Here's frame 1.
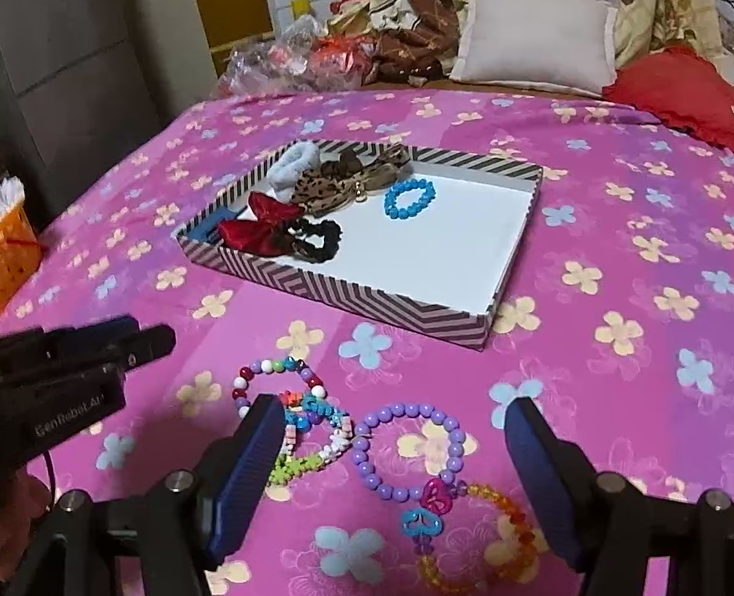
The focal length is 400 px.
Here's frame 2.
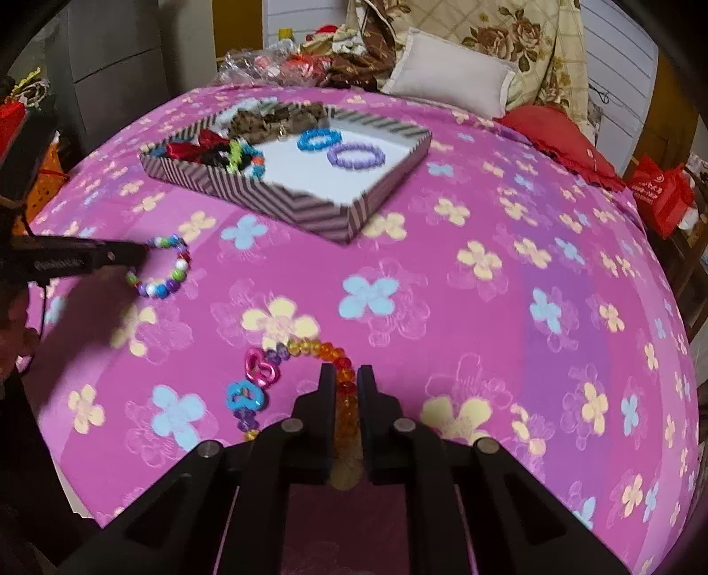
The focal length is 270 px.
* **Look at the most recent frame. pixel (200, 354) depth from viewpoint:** 14 centimetres
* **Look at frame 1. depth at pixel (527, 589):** 15 centimetres
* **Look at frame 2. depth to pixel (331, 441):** 8 centimetres
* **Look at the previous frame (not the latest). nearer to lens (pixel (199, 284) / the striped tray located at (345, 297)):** The striped tray located at (345, 297)
